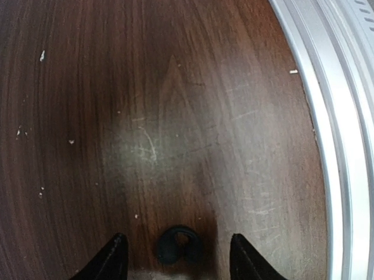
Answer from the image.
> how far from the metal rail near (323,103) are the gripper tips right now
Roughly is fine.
Straight-line range from the fingertips to the metal rail near (323,103): 5 inches.
